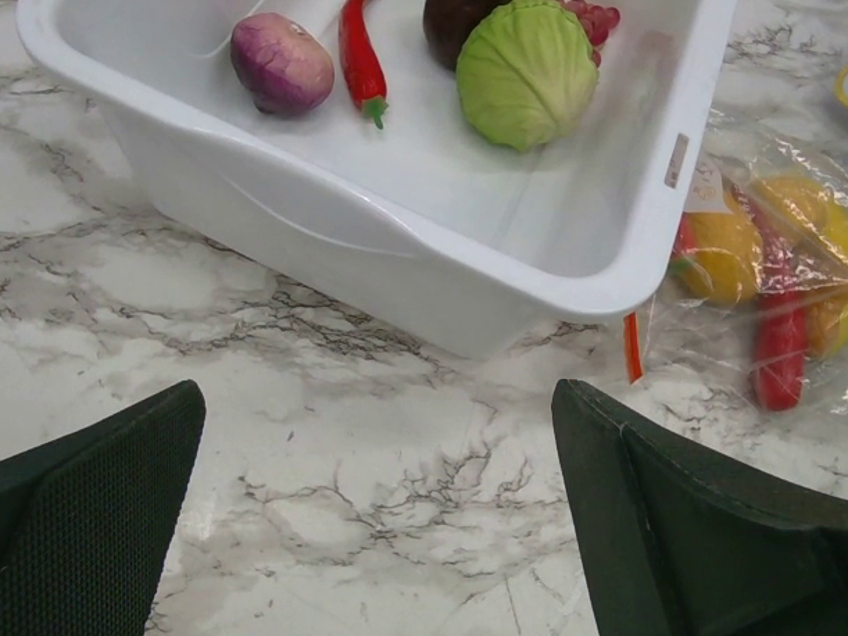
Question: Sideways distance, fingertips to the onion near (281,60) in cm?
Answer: 7.2 to the left

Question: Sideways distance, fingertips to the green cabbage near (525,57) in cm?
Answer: 8.8 to the right

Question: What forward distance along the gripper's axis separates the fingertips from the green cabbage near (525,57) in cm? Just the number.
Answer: 30.3

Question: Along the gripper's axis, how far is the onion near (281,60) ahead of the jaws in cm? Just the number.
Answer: 30.1

